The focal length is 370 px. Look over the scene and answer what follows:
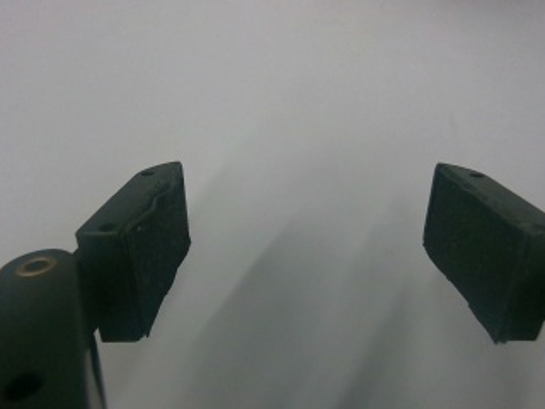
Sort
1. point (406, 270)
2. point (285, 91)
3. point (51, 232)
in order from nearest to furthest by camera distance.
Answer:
point (406, 270) < point (51, 232) < point (285, 91)

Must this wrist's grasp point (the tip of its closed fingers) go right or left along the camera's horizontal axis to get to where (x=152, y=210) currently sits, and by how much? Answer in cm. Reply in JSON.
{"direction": "left", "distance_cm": 3.5}

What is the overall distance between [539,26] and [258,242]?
0.159 m

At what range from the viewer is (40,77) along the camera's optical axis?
18.9 cm

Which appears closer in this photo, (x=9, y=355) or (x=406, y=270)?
(x=9, y=355)

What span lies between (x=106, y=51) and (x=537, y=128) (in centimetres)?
20.0

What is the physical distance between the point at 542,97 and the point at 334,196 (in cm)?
9.3

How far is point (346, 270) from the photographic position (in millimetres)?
118

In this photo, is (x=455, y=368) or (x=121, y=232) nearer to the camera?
(x=121, y=232)

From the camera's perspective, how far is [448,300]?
10.9cm

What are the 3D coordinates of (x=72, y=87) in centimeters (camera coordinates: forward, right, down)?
(18.1, -9.7, -5.6)

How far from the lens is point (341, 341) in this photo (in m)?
0.108

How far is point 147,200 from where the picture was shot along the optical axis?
0.276 ft

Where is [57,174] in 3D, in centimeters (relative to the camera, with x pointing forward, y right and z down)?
(15.5, -8.9, -1.2)

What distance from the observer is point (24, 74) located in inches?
7.54

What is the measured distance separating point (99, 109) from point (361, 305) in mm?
142

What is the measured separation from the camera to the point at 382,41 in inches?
6.64

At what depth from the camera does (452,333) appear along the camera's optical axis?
0.104 metres

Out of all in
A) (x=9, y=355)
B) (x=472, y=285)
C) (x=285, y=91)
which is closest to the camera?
(x=9, y=355)

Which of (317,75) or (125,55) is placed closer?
(317,75)

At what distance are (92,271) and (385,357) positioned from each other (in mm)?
80

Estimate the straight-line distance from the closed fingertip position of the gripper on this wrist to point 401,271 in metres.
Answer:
0.042

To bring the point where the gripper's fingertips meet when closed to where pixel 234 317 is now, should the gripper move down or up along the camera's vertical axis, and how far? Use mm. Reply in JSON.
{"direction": "down", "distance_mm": 40}

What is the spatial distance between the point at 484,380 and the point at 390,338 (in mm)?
26

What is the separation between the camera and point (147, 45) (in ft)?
0.624

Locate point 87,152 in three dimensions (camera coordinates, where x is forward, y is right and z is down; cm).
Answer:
(15.9, -7.8, -2.2)

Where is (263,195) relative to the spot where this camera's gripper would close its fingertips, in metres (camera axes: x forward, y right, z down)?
(0.029, -0.012, 0.001)
